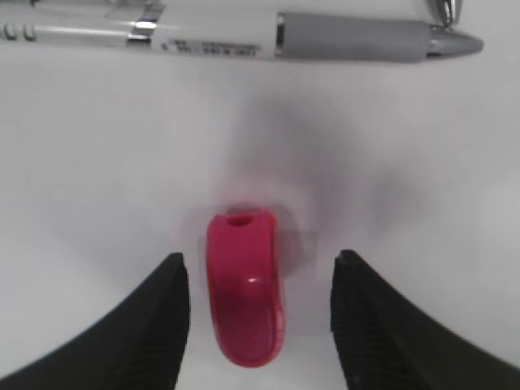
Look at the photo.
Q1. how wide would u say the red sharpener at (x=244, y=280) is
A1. about 2.0 cm

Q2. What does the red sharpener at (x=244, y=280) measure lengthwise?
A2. about 4.2 cm

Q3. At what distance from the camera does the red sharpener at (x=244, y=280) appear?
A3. about 10.5 cm

